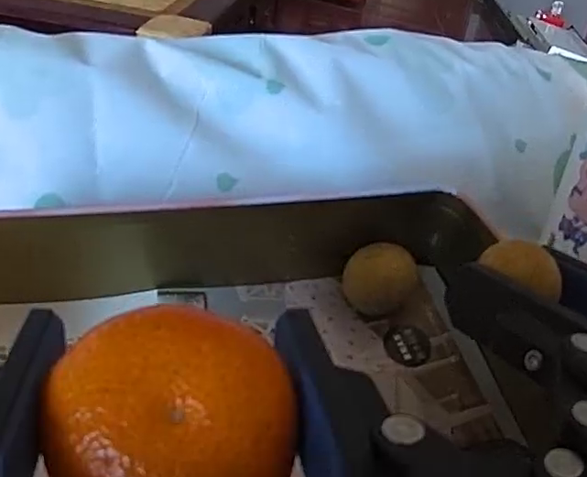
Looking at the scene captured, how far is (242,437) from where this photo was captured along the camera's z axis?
0.086 metres

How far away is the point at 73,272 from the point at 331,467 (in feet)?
0.406

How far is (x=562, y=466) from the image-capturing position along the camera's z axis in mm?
74

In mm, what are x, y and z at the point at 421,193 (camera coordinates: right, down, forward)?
(48, -16, 205)

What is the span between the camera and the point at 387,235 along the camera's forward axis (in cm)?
21.5

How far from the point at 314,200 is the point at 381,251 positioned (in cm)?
3.6

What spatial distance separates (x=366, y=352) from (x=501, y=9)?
3.939 metres

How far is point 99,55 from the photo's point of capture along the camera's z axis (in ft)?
0.699

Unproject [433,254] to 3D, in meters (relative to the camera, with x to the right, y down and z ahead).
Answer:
(0.058, 0.007, 0.225)

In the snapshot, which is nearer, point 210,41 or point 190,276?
point 190,276

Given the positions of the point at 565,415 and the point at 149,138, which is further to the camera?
the point at 149,138

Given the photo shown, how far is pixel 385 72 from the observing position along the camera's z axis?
257 mm

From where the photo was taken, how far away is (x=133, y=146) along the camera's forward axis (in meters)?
0.207

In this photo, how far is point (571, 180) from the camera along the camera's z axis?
0.733 ft

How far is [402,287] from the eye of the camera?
0.205m

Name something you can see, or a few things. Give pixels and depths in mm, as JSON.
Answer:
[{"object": "orange", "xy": [168, 427], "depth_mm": 82}, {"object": "tray", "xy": [92, 229], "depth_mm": 162}]

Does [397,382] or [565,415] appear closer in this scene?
[565,415]

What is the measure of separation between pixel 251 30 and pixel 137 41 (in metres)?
1.668
